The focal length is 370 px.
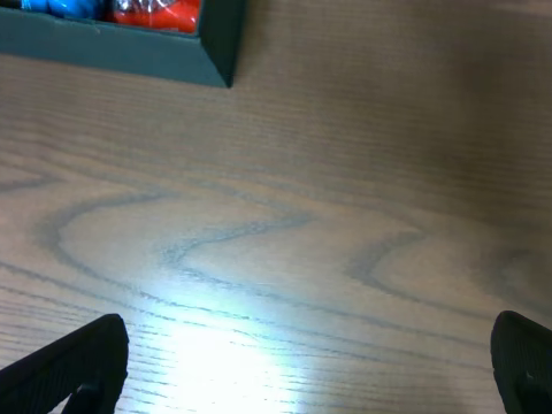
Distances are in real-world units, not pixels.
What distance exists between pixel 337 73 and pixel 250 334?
20.5 centimetres

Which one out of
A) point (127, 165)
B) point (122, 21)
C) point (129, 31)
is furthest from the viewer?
point (127, 165)

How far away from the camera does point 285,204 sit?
0.910 feet

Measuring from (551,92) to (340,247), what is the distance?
19.7cm

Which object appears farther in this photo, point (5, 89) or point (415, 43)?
point (5, 89)

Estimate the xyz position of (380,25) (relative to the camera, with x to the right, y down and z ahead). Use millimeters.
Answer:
(80, -138, 277)

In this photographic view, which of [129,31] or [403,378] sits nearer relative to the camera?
[129,31]

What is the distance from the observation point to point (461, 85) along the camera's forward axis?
0.269 meters

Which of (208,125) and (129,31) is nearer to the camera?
(129,31)

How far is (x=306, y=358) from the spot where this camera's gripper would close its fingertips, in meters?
0.192

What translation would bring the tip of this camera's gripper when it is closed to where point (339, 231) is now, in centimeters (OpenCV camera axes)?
(4.0, -1.6, 17.8)

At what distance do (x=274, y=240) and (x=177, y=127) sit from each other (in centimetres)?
11.3

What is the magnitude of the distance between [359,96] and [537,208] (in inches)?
6.14

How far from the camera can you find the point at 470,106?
0.878 ft

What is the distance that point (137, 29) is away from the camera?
0.678ft

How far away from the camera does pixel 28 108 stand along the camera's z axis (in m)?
0.299

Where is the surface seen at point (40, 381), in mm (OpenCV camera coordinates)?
(-42, 31, 70)

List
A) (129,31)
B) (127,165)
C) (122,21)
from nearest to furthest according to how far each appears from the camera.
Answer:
(129,31), (122,21), (127,165)

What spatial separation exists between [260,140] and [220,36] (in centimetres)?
7.6

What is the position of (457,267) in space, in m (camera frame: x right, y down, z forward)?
(0.133, 0.044, 0.263)

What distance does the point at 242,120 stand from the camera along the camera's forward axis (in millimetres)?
283

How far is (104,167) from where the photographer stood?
291 millimetres

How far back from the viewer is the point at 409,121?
27.1 centimetres

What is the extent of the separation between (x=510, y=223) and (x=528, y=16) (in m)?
0.158

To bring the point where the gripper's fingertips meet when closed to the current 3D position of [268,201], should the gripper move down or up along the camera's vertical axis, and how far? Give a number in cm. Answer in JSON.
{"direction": "up", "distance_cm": 3.8}

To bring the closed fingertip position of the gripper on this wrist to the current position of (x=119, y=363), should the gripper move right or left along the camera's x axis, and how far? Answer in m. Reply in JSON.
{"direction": "left", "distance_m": 0.046}

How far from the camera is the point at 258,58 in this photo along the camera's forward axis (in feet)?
0.933
